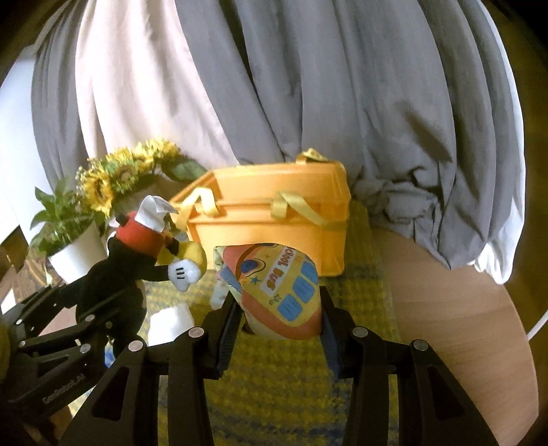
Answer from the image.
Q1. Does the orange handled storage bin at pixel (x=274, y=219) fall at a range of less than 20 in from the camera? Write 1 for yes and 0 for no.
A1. 1

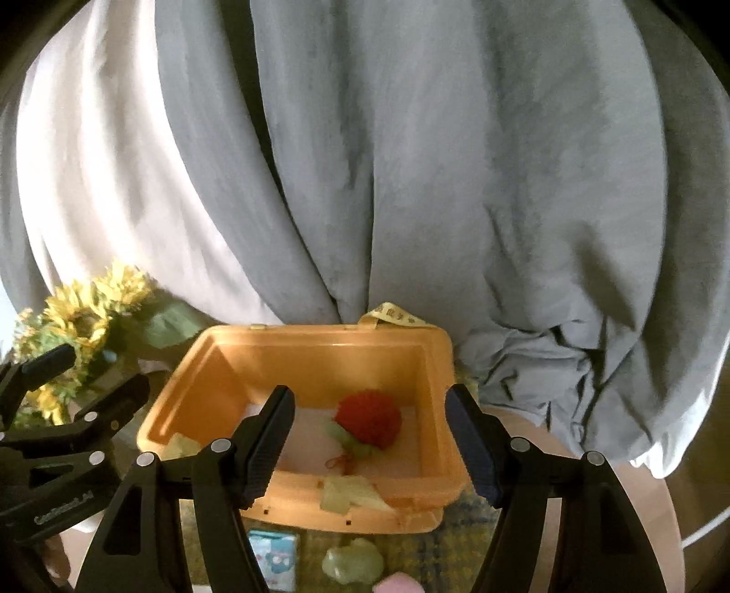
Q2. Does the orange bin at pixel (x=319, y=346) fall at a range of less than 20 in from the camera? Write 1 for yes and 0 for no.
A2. 1

